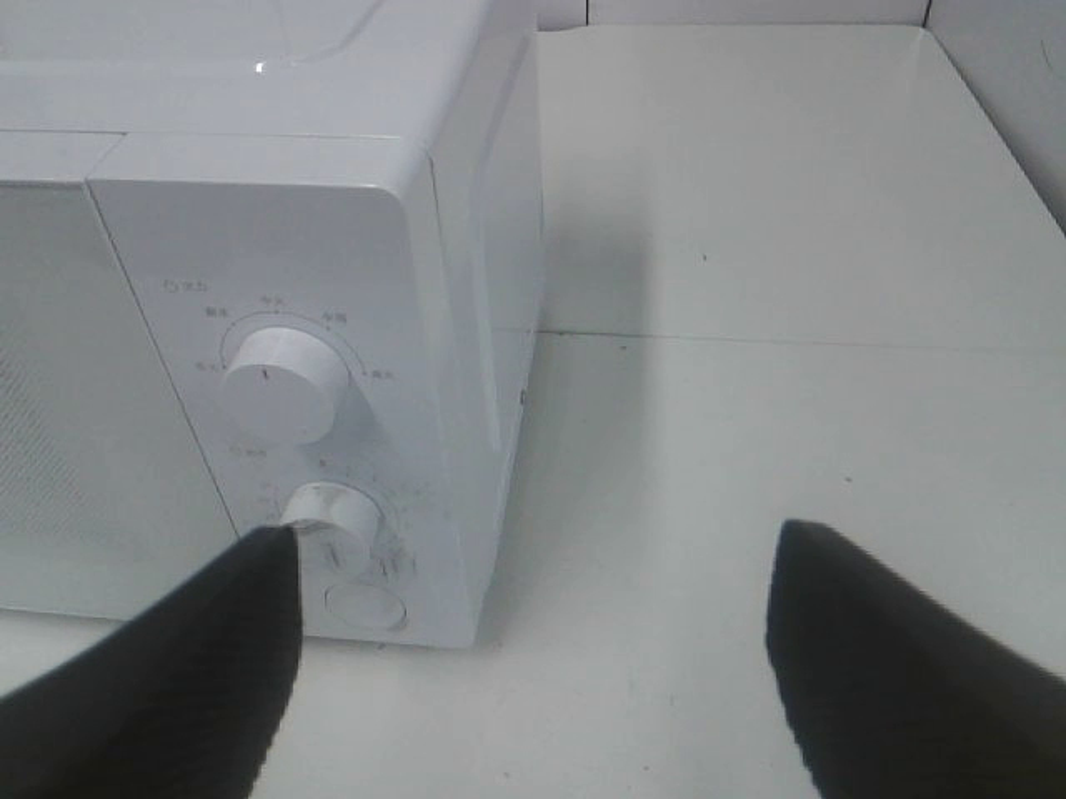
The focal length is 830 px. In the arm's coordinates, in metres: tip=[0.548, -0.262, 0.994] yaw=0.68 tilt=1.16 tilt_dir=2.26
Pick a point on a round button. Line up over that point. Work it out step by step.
Round button: at (287, 378)
Spot straight below the gripper: below the picture
Gap right in the picture ≈ -0.074 m
Gap up in the picture ≈ 0.119 m
Picture right, in the arm's axes = (cos(yaw), sin(yaw)) = (cos(0.68), sin(0.68)) = (0.778, 0.629)
Picture up, in the arm's axes = (-sin(yaw), cos(yaw)) = (-0.629, 0.778)
Move = gap right × picture right + gap up × picture up = -0.074 × (0.778, 0.629) + 0.119 × (-0.629, 0.778) = (-0.132, 0.046) m
Goal = tip + move = (0.548, -0.262) + (-0.132, 0.046) = (0.416, -0.216) m
Distance to move = √((-0.132)² + 0.046²) = 0.140 m
Lined up to begin with (within 0.02 m)? 0.140 ≥ 0.02, so no
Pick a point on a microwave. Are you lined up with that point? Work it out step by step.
Microwave: at (272, 220)
Spot straight below the gripper: below the picture
Gap right in the picture ≈ -0.073 m
Gap up in the picture ≈ 0.139 m
Picture right, in the arm's axes = (cos(yaw), sin(yaw)) = (cos(0.68), sin(0.68)) = (0.778, 0.629)
Picture up, in the arm's axes = (-sin(yaw), cos(yaw)) = (-0.629, 0.778)
Move = gap right × picture right + gap up × picture up = -0.073 × (0.778, 0.629) + 0.139 × (-0.629, 0.778) = (-0.144, 0.062) m
Goal = tip + move = (0.548, -0.262) + (-0.144, 0.062) = (0.404, -0.200) m
Distance to move = √((-0.144)² + 0.062²) = 0.157 m
Lined up (within 0.02 m)? 0.157 ≥ 0.02, so no
